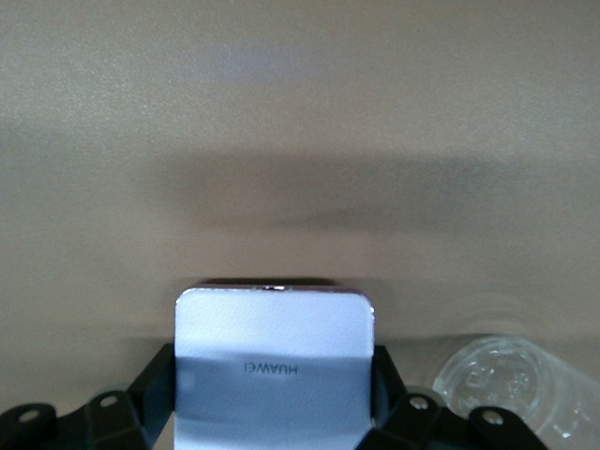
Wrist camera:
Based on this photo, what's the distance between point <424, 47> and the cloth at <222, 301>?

can't see any cloth

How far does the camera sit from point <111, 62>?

5.1 inches

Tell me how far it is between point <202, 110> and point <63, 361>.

4.7 inches

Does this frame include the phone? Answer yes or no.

yes

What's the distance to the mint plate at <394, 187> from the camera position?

not found

